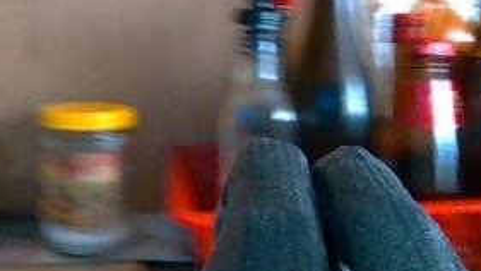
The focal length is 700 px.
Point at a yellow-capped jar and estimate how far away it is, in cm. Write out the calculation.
Pixel: (84, 134)
Edges: (40, 178), (125, 178)
Size in the image = 125 − 40 = 85 px
True size ≈ 6.7 cm
Distance = focal length × true size / size in the image = 700 × 6.7 / 85 = 55.2 cm
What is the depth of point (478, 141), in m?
0.48
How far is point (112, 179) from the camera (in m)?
0.55
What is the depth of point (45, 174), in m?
0.56
